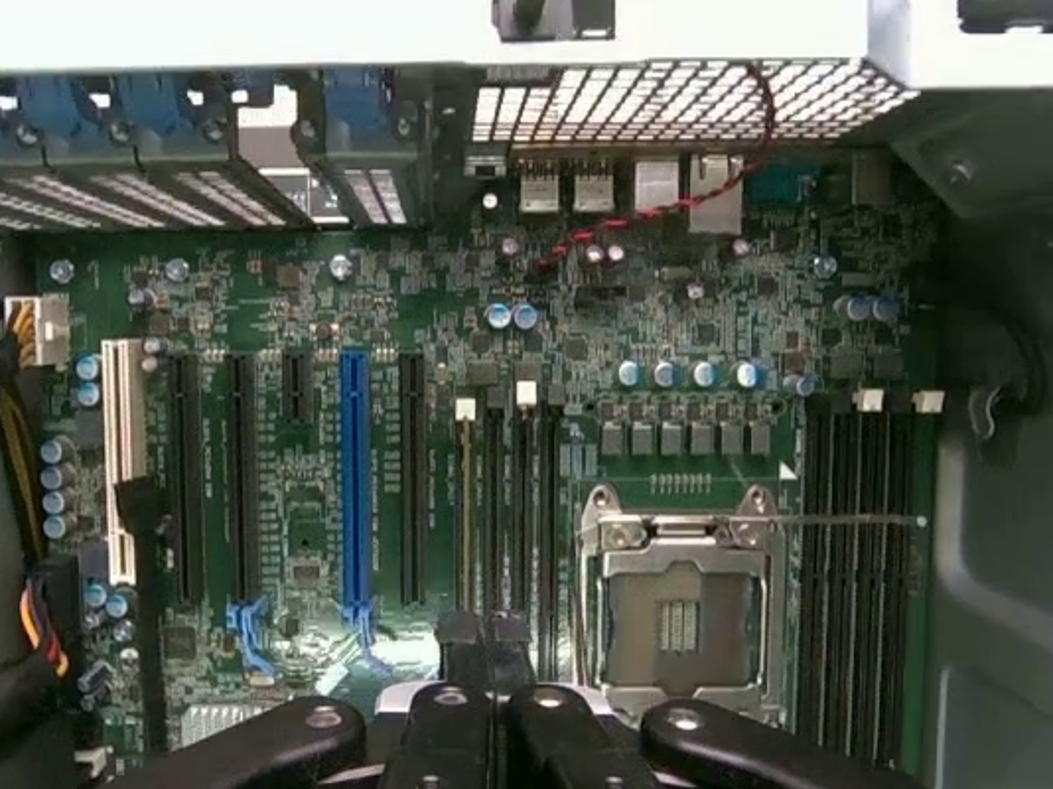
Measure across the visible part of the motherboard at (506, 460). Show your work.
True size ~ 31.8 cm
Edge pixels: (43, 472), (932, 450)
Apparent size = sqrt((932 - 43)**2 + (472 - 450)**2) = 889 px
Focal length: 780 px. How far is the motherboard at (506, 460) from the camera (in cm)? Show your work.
Depth = focal length * true size / apparent size = 780 * 31.8 / 889 = 27.9 cm
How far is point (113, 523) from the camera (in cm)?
26.9
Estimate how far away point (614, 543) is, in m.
0.274
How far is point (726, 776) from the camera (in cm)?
9.1
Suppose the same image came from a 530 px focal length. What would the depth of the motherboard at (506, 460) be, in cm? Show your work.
Depth = focal length * true size / apparent size = 530 * 31.8 / 889 = 19.0 cm
